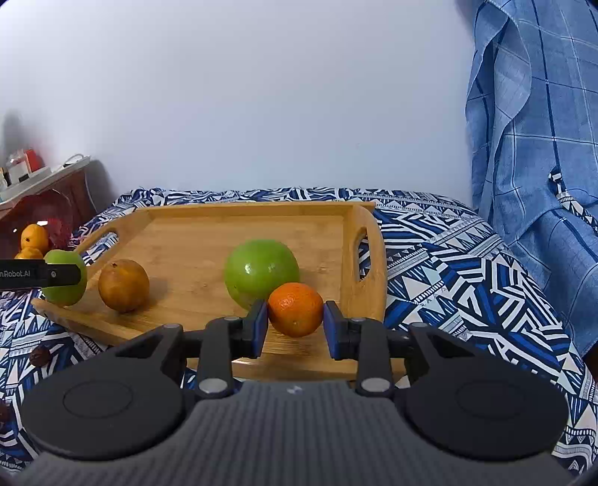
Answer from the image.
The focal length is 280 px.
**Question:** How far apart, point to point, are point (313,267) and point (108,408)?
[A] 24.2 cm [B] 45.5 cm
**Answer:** A

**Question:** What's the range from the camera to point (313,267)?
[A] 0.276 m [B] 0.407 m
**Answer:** A

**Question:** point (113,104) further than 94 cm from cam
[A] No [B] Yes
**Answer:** A

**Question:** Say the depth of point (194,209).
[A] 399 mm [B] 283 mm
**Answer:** A

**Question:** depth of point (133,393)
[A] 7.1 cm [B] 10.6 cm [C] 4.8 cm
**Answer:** C

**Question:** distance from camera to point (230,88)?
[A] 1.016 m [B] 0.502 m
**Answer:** B

